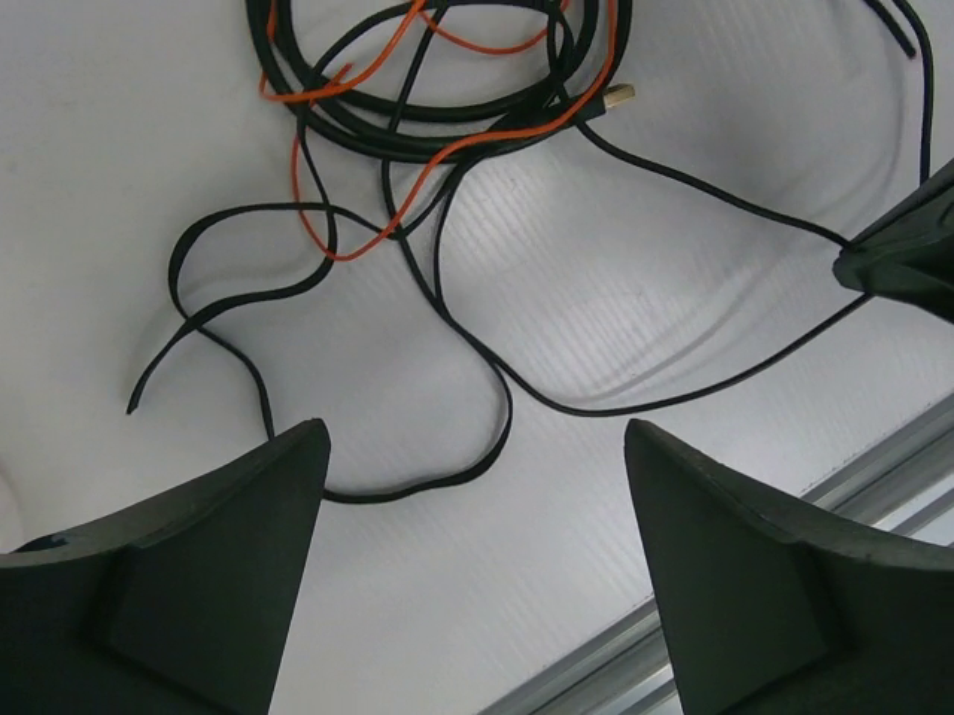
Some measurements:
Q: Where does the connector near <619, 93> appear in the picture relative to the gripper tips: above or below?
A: above
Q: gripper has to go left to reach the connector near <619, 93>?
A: no
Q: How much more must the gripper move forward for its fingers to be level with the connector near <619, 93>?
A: about 0.14 m
